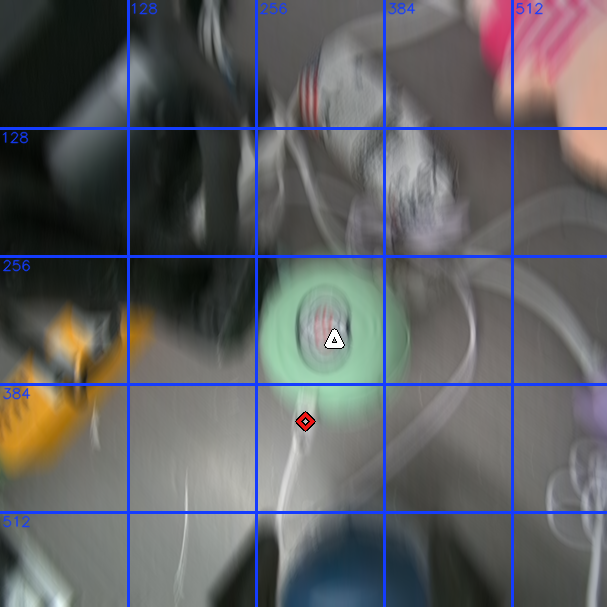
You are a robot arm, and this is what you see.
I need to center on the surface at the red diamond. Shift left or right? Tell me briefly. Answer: Hmm, left.
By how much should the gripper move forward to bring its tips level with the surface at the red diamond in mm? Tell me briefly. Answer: 86 mm.
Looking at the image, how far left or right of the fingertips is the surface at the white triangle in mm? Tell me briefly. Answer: 14 mm to the left, roughly.
